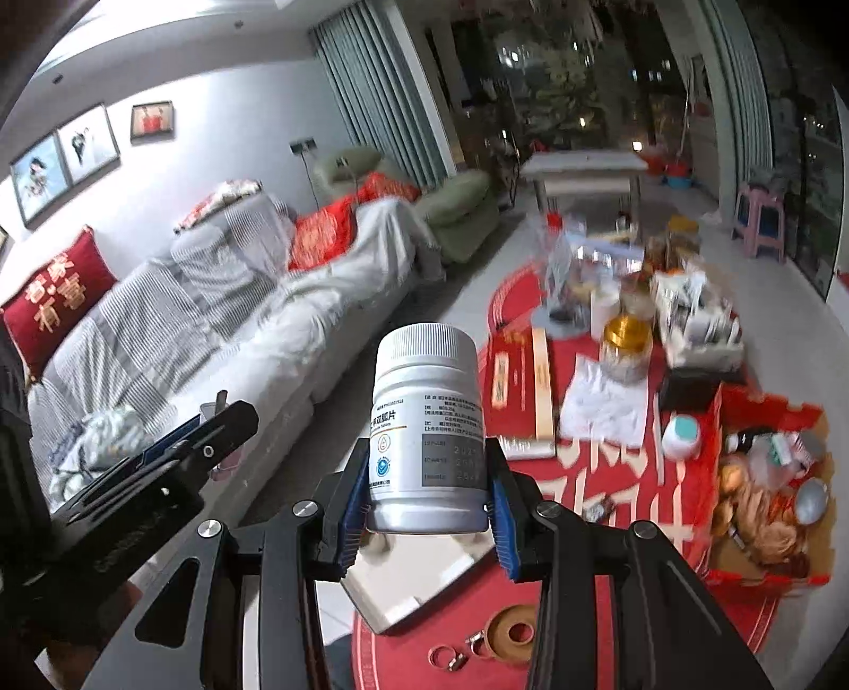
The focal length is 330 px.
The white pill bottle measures 3.5 cm across.
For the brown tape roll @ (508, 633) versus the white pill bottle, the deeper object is the brown tape roll.
